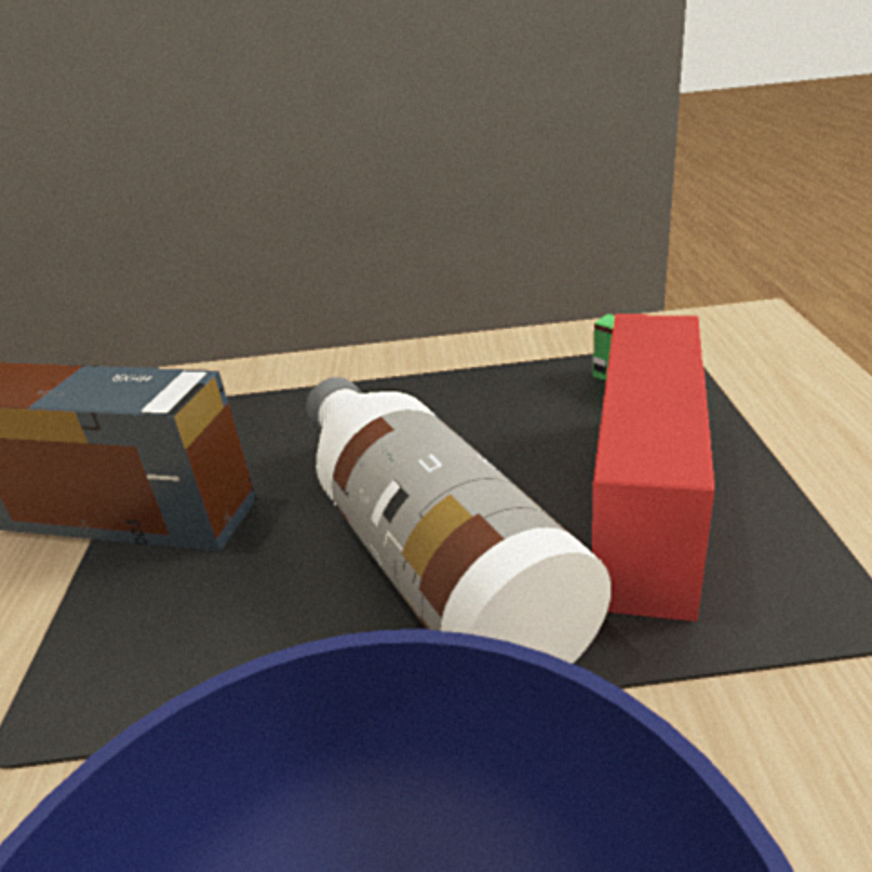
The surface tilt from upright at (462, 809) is 42 deg.
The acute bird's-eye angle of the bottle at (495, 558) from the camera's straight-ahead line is 25 deg.
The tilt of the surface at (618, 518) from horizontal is 90 deg.
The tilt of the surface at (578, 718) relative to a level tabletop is 83 deg.
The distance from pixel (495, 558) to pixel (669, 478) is 7 centimetres.
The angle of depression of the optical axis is 33 deg.
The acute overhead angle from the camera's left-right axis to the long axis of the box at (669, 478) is 76 deg.
